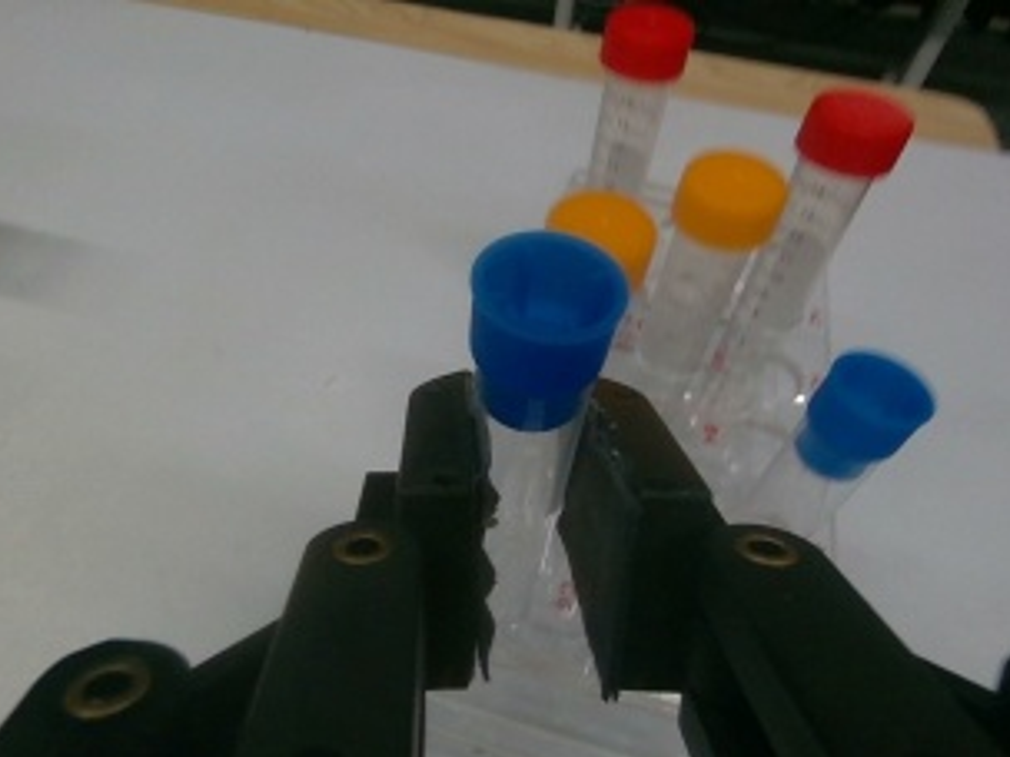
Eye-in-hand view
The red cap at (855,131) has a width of 2.0cm.
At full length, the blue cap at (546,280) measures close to 2.0cm.
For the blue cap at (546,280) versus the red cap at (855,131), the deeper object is the red cap.
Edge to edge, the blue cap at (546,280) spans 1.3cm.
